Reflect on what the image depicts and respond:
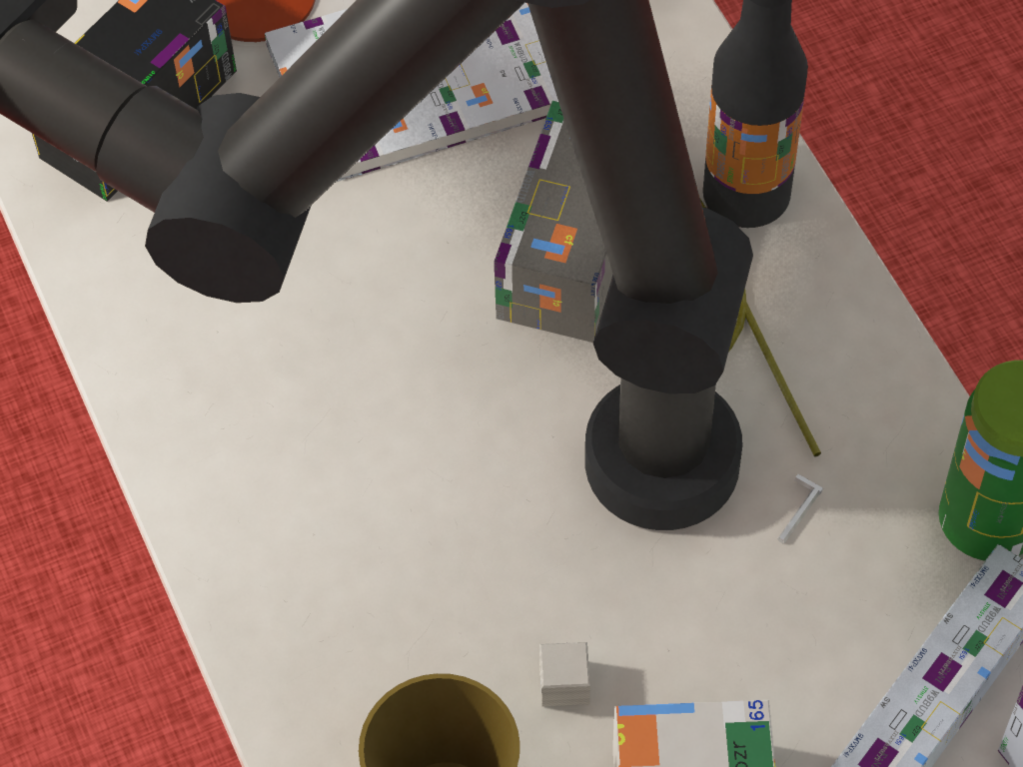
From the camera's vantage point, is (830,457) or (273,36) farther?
(273,36)

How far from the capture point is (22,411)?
239.0cm

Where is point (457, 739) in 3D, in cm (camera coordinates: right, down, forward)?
(-3.2, 20.9, 149.7)

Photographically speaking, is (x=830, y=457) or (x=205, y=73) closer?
(x=830, y=457)

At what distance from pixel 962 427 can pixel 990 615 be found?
0.384 ft

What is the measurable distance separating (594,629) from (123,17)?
533 mm

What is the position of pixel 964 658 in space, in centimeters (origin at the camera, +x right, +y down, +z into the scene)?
(26.9, 16.3, 151.1)

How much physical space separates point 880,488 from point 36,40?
60.9 cm

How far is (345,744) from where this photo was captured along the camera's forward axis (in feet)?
5.020

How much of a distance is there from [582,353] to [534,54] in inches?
9.38

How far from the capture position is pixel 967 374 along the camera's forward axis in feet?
7.856

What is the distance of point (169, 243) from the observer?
131.4cm

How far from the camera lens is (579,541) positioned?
1598mm

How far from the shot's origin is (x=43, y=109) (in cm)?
133.2

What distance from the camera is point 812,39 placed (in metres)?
2.602

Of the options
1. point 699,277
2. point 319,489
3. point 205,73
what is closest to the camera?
point 699,277

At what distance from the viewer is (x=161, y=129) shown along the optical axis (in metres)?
1.319
